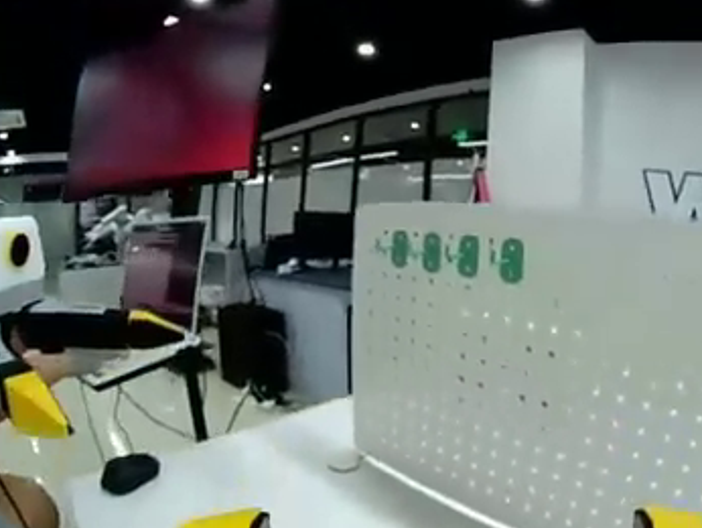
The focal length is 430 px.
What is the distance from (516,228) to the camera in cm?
39.4

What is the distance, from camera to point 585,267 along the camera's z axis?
1.111 feet

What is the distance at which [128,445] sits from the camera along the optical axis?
1951 millimetres

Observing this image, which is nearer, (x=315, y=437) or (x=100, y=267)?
(x=315, y=437)

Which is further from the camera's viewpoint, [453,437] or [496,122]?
[496,122]

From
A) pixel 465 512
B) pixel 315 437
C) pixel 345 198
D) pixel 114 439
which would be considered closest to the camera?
pixel 465 512

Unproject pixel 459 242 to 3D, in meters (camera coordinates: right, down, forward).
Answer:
(0.115, -0.024, 0.449)

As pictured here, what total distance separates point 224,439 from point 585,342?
1.892 ft

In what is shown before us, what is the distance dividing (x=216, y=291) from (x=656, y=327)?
4.98m

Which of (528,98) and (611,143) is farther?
(528,98)

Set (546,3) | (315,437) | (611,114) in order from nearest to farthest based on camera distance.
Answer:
(315,437)
(611,114)
(546,3)

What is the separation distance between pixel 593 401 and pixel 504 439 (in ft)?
0.38

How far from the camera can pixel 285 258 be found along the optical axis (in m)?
3.08

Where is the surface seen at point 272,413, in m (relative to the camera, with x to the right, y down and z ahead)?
(-0.498, 0.872, 2.453)

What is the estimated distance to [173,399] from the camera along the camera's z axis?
258.3 centimetres

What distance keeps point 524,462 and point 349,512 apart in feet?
0.75

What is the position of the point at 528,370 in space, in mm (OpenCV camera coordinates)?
(173, 104, 386)

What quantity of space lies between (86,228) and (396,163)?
368.5 cm

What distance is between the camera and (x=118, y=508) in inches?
17.26

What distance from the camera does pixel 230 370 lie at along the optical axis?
9.421 feet

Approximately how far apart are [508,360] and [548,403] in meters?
0.06

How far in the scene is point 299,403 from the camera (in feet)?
8.61

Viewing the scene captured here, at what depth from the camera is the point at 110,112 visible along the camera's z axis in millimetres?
815
